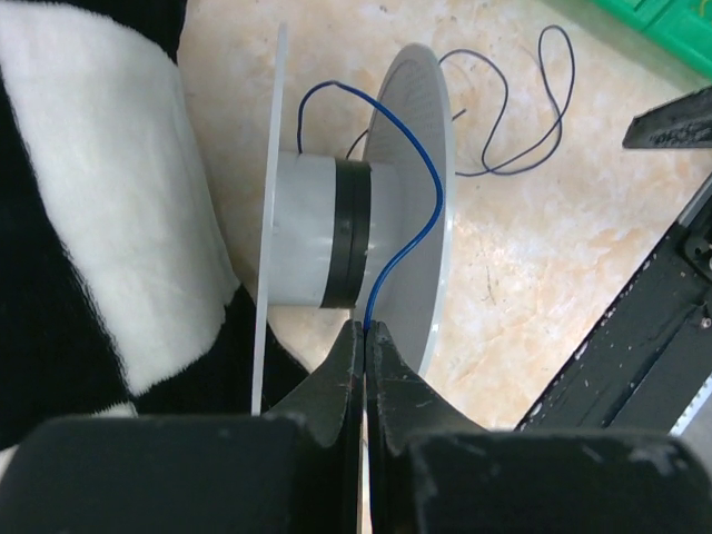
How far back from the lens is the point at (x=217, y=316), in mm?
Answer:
262 millimetres.
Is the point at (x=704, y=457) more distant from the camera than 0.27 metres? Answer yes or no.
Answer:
Yes.
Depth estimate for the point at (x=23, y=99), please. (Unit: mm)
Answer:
174 millimetres.
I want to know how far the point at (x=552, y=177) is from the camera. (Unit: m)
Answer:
0.393 metres.
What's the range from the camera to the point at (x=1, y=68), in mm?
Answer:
170 millimetres.
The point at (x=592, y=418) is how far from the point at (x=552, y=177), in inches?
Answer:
8.2 inches.
